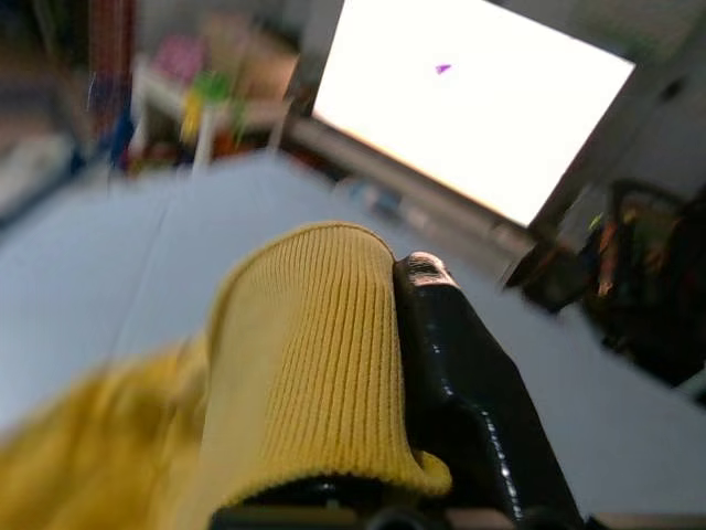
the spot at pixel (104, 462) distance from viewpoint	22.6 cm
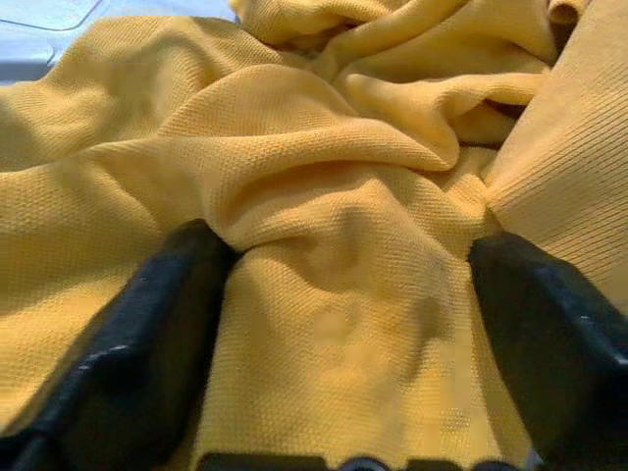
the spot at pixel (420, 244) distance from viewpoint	9.2 cm
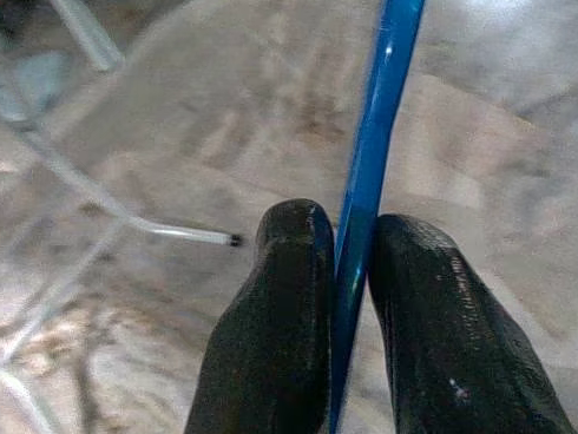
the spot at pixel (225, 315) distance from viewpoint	7.3 cm
